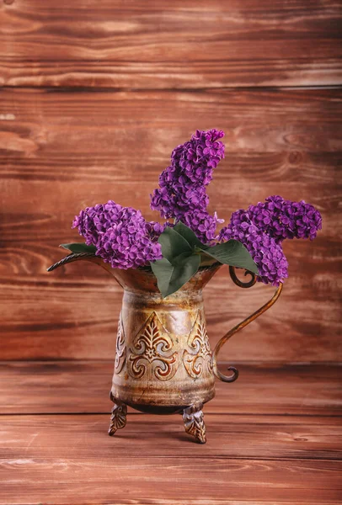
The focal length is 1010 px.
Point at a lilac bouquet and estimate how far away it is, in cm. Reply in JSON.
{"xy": [194, 225], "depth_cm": 118.0}
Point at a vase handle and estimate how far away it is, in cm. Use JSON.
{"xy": [242, 323], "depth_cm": 123.6}
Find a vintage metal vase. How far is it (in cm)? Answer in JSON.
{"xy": [165, 348], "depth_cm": 118.2}
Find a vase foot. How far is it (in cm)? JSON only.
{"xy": [117, 416], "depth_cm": 122.2}
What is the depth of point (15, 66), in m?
1.600
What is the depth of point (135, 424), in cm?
127.5
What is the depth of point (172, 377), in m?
1.179
